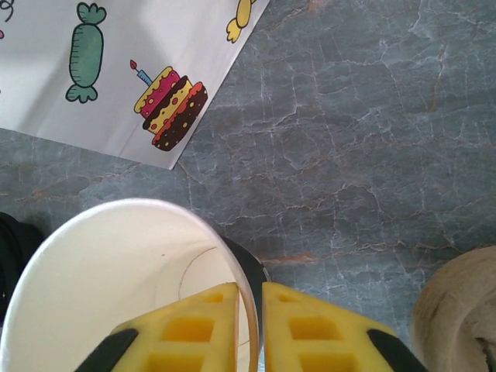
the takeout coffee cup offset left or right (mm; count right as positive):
-54
